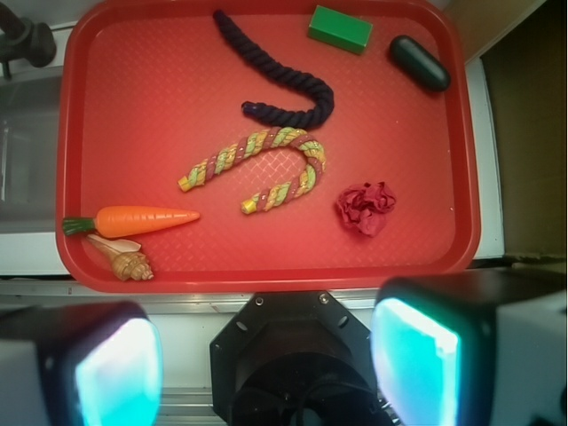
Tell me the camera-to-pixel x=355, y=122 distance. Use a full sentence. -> Relative to the camera, pixel x=355, y=122 sits at a depth of 31.3 cm.
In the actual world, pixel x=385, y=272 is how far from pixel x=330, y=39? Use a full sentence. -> The direct distance between pixel x=385, y=272 and pixel x=330, y=39 works out to 25.5 cm.
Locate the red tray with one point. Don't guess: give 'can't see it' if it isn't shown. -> x=75, y=133
